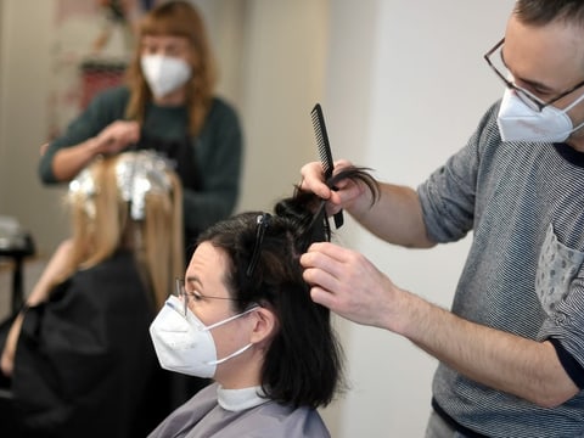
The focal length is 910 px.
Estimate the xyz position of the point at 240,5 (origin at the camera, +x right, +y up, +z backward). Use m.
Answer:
(-0.28, 1.15, -4.91)

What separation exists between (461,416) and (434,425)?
0.39 feet

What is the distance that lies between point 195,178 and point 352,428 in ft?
2.92

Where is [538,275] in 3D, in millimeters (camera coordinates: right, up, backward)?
(382, -88, -1397)

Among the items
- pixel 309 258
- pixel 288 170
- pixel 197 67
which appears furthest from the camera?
pixel 288 170

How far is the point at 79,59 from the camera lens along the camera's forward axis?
4839mm

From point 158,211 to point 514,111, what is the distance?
1364mm

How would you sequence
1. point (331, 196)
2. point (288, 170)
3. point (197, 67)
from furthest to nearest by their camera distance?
1. point (288, 170)
2. point (197, 67)
3. point (331, 196)

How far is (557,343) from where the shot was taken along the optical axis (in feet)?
4.08

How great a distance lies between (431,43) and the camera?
2318 millimetres

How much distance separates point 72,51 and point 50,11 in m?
0.23

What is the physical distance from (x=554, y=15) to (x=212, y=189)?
1.67 m

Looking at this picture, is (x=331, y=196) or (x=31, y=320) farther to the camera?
(x=31, y=320)

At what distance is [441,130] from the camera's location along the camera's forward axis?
234 cm

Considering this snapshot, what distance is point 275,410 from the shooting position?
1560mm

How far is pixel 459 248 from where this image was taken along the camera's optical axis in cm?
230

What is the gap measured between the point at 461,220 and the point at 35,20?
3686 millimetres

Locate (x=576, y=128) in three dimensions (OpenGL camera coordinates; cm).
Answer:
(42, 13, -132)

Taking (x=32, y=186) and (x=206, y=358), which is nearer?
(x=206, y=358)

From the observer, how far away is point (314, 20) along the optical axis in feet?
14.6

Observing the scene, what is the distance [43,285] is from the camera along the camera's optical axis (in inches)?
105

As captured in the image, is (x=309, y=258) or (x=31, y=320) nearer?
(x=309, y=258)

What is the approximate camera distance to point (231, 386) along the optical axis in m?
1.60
